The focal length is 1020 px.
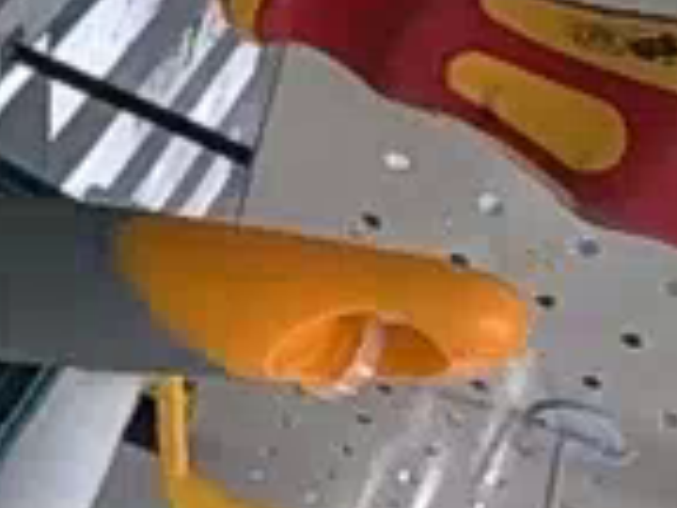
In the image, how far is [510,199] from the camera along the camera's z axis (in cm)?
27.9

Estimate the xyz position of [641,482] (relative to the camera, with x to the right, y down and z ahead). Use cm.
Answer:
(11.0, 8.3, 36.3)

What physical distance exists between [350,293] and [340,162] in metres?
0.20

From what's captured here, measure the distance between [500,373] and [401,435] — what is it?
7.0 centimetres

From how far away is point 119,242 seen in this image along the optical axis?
99mm

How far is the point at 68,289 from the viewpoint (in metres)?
0.10

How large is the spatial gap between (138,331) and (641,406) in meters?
0.26

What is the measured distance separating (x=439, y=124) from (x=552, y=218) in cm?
4.2

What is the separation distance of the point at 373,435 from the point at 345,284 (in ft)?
1.05

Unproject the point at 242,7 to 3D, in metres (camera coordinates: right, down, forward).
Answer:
(-0.014, -0.035, 0.147)

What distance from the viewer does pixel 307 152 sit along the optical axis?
29.5 centimetres

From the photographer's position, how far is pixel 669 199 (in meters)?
0.14

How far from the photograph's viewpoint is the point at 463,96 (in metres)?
0.14

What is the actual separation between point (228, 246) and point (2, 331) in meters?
0.02

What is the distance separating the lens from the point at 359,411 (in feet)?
1.30

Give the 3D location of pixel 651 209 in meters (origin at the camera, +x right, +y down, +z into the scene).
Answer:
(0.044, -0.006, 0.141)

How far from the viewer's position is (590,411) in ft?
1.11

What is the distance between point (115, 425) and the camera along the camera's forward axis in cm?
30.2
